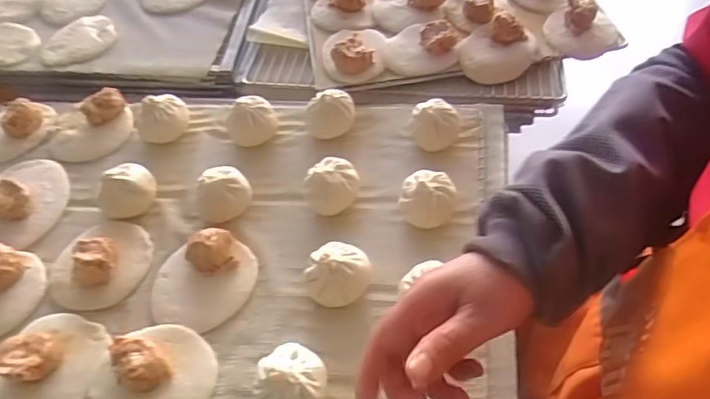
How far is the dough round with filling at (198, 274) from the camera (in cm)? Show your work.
Edges: (155, 323), (239, 240)
Actual size ≈ 10.4 cm
Apparent size = √((239 - 155)² + (323 - 240)²) = 118 px
Focal length ≈ 560 px
Distance from the camera = focal length × actual size / apparent size = 560 × 10.4 / 118 = 49.4 cm
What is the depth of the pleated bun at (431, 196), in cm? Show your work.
Edges: (427, 169), (427, 230)
Actual size ≈ 5.8 cm
Apparent size = 230 - 169 = 61 px
Distance from the camera = focal length × actual size / apparent size = 560 × 5.8 / 61 = 53.2 cm
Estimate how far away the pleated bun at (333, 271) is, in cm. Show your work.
Edges: (303, 275), (371, 275)
Actual size ≈ 6.0 cm
Apparent size = 371 - 303 = 68 px
Distance from the camera = focal length × actual size / apparent size = 560 × 6.0 / 68 = 49.4 cm
